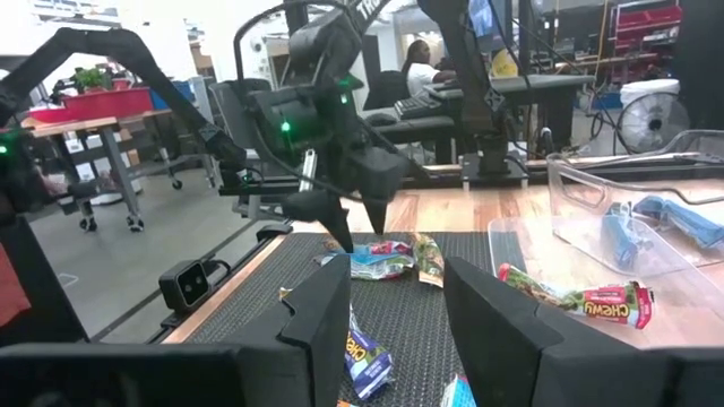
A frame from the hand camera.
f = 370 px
Prompt: Now find how far the surface at (x=195, y=22) is from the surface at (x=378, y=253).
Response: About 510.1 centimetres, straight-line.

Prompt: I'm trying to tell which is farther from the camera, the surface at (x=195, y=22) or the surface at (x=214, y=222).
Response: It's the surface at (x=195, y=22).

Prompt: The surface at (x=335, y=284) from the surface at (x=413, y=355), distance?
Response: Roughly 28.3 centimetres.

Prompt: Need depth of the surface at (x=87, y=315) from the camera.
Response: It's about 208.5 centimetres away.

Prompt: If I'm looking through this camera, how far away is the surface at (x=308, y=131)?
Response: Estimated at 41.1 centimetres.

Prompt: how far between the surface at (x=87, y=315) and the surface at (x=308, y=131)
Response: Best guess: 236.7 centimetres.

Prompt: For this image, determine the depth of the surface at (x=378, y=253).
Response: Around 48.5 centimetres.

